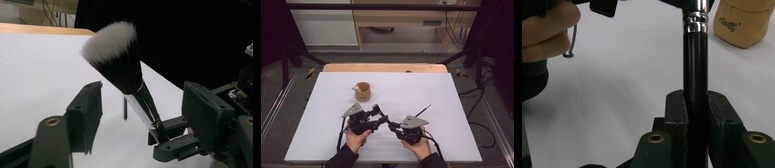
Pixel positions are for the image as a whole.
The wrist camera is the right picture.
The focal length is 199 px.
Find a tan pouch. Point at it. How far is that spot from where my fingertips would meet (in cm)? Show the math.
Where the fingertips would meet: at (692, 106), depth ≈ 11.2 cm
Tan pouch: at (747, 15), depth ≈ 27.1 cm
Ahead = object depth - fingertip depth = 27.1 - 11.2 = 15.9 cm
Right of the fingertips ≈ 8.8 cm
Down from the fingertips ≈ -11.6 cm
Total distance = sqrt(ahead^2 + right^2 + down^2) = sqrt(15.9^2 + 8.8^2 + (-11.6)^2) = 21.6 cm
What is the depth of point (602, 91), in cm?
24.4
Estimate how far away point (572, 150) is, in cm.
19.0
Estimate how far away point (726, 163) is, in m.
0.07
